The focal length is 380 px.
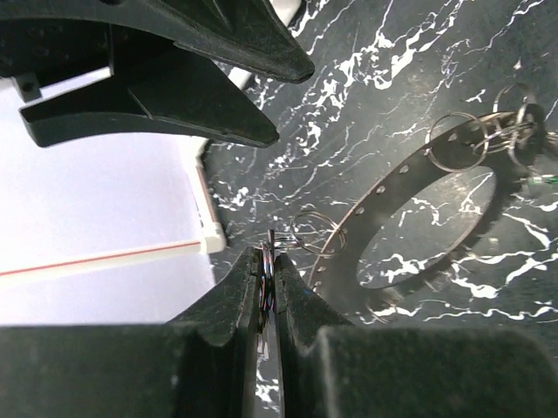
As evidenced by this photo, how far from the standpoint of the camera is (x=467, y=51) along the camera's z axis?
0.308 meters

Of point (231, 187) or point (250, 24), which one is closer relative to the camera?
point (250, 24)

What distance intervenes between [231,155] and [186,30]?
49.8 centimetres

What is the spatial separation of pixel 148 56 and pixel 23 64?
6.1 centimetres

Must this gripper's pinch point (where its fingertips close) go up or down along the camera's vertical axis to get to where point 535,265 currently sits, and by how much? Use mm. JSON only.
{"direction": "down", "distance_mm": 23}

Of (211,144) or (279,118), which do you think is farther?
(211,144)

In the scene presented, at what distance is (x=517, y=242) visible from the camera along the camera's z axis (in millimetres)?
291

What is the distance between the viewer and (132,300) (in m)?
0.684

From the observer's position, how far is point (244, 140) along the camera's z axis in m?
0.196

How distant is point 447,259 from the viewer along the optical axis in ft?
1.114

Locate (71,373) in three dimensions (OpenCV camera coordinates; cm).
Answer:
(-1.7, 1.4, 3.1)

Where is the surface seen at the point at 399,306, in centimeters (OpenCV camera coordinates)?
(12.3, 10.0, 38.6)

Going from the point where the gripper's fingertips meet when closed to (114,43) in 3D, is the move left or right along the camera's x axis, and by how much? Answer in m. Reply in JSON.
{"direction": "left", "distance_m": 0.074}

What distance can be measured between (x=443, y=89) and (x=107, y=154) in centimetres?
64.1

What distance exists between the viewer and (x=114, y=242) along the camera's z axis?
27.59 inches

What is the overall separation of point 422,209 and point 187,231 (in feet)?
1.767

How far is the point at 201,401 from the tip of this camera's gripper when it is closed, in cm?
10.6

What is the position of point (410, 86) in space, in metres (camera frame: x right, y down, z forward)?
(0.122, -0.114, 0.353)

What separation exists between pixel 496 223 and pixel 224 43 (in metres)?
0.261

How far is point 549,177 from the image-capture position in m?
0.270

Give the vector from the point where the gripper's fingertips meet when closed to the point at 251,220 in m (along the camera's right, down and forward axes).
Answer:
(-0.039, 0.000, 0.455)

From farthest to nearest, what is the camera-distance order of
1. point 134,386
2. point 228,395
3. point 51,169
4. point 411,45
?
point 51,169 → point 411,45 → point 228,395 → point 134,386

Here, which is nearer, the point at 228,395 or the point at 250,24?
the point at 228,395

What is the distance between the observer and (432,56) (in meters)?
0.333

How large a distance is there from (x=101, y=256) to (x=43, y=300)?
0.165 m

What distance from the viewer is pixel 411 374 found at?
0.102ft

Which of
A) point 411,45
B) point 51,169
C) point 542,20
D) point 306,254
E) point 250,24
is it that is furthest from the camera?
point 51,169
